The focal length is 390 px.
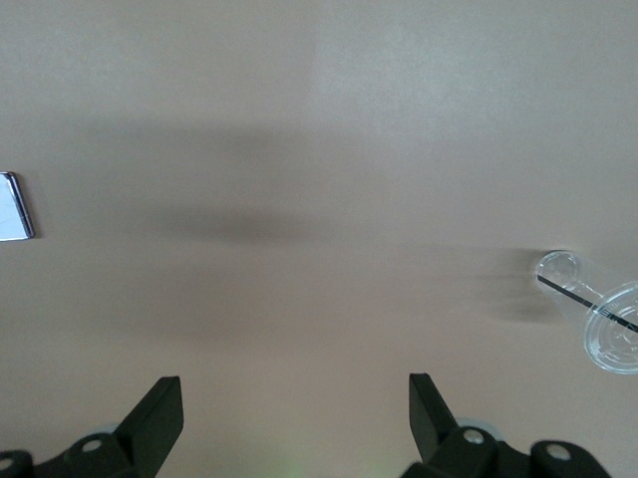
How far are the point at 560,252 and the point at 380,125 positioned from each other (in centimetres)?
27.9

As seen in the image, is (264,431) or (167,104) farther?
(264,431)

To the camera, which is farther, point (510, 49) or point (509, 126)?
point (509, 126)

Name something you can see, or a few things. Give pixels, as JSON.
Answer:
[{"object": "clear plastic lid", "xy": [600, 325]}]

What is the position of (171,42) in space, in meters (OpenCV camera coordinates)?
(-0.166, -0.220, 0.424)

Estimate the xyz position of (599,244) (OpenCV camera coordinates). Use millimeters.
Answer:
(350, 5, 481)

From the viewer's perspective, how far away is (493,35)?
1.344 feet

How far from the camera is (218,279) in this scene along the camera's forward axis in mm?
518

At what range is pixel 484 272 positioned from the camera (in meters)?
0.499

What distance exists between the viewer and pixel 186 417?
1.966 feet

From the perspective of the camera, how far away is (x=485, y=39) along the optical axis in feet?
1.349

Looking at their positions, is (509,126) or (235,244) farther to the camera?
(235,244)

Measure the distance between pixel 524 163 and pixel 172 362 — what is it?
1.788 feet

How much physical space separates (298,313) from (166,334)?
19.4cm

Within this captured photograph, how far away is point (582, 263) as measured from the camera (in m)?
0.485

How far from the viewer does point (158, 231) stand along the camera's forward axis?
0.498 m

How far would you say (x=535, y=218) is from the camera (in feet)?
1.553

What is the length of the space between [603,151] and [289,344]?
0.461 meters
